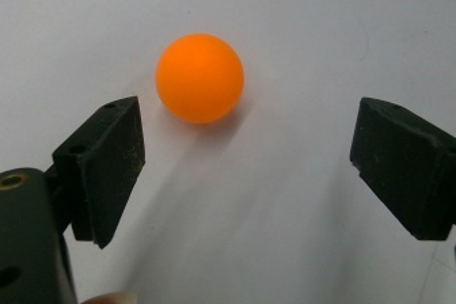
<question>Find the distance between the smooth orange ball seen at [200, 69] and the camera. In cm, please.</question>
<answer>12.0 cm</answer>
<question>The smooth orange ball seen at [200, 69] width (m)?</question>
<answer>0.037 m</answer>
